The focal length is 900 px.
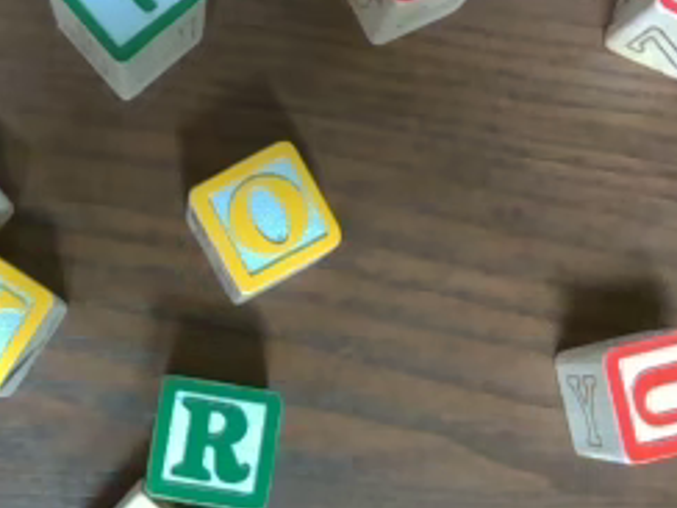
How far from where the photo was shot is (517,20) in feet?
0.913

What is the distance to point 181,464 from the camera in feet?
0.699

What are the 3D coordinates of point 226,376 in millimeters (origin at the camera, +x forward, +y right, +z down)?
(248, -32, 34)

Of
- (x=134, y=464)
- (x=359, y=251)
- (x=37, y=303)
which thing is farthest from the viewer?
(x=359, y=251)

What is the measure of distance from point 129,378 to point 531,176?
0.129 m

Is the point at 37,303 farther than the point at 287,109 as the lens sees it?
No

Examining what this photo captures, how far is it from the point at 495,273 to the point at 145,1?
12.2cm

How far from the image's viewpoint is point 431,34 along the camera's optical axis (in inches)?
10.74

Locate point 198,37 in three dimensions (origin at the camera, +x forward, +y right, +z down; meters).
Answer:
(0.255, -0.040, -0.060)

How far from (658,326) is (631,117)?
0.061 metres

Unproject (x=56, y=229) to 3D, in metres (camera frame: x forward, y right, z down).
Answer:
(0.245, -0.078, -0.007)

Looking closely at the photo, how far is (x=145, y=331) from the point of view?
246mm

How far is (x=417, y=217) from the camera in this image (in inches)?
10.41

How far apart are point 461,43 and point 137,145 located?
9.8 centimetres

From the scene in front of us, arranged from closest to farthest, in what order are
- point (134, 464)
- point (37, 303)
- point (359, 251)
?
point (37, 303) → point (134, 464) → point (359, 251)

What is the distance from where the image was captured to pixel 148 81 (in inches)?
9.91

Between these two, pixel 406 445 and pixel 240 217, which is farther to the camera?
pixel 406 445

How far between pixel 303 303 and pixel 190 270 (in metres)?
0.033

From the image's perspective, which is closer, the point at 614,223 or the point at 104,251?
the point at 104,251

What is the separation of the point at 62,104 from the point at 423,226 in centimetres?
10.7

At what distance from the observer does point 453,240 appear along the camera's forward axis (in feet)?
0.871

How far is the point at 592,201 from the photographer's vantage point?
27.5cm

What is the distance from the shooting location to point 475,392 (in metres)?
0.261
